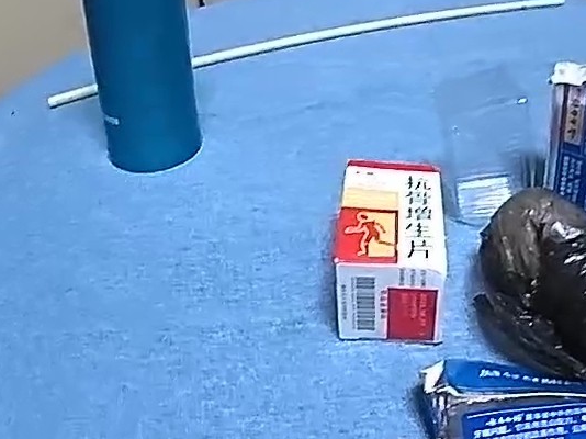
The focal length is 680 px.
Query: If the image is split into two equal columns numbered 0 and 1 from the left, which holds the red-white box at column 390, row 248, column 1 or column 0?
Result: Column 1
Query: Moving the red-white box at column 390, row 248 the least distance sideways to touch a side border, which border, left or right, would it touch?
Result: Right
